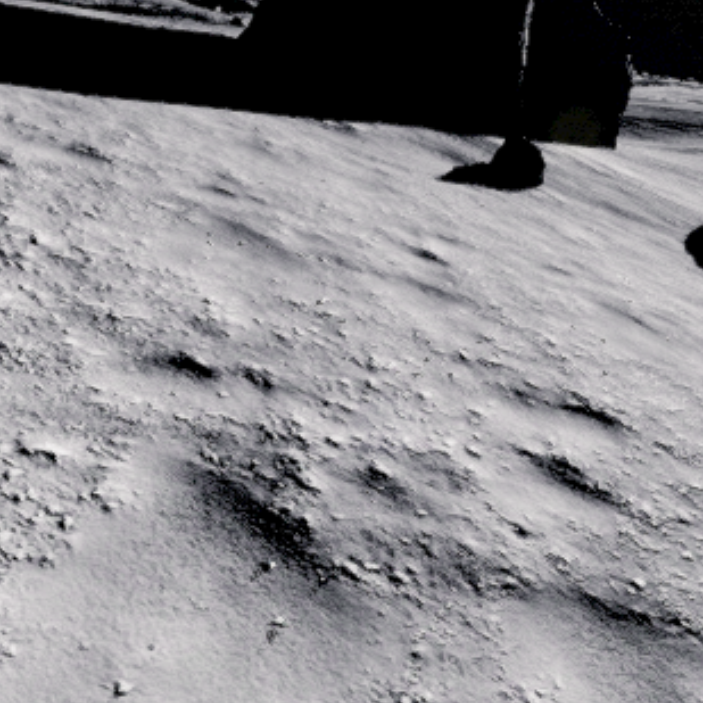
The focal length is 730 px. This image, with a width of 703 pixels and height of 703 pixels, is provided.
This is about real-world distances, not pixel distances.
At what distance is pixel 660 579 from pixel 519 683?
1215 millimetres

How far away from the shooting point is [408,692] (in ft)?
9.07

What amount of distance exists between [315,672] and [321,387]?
6.93ft

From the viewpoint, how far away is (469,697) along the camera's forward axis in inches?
110

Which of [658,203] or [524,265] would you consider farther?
[658,203]

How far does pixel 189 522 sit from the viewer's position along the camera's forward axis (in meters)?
3.34

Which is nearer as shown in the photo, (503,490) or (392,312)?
(503,490)

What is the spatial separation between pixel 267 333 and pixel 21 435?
6.15ft

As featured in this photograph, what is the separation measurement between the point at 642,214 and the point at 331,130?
26.7 feet

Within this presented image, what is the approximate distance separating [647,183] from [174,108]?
17.9 meters

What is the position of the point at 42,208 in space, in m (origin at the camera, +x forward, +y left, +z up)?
(6.33, 2.41, 1.20)

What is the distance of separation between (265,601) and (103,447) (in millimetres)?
1149

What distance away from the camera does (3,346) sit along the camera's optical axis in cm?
427

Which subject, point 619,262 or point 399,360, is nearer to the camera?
point 399,360

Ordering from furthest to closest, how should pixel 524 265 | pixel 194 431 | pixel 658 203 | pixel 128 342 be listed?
pixel 658 203
pixel 524 265
pixel 128 342
pixel 194 431

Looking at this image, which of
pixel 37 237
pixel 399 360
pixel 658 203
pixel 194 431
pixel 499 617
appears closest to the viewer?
pixel 499 617

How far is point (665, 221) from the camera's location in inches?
673

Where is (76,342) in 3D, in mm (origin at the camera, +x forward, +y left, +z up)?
(4488, 1487, 89)

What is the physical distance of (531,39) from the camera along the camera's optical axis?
2830 centimetres

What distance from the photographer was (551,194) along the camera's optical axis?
15.0m

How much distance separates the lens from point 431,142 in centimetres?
1624

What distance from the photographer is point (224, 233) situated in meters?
6.95

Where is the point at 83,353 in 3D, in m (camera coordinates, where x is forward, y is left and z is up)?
(4.39, 1.42, 0.02)
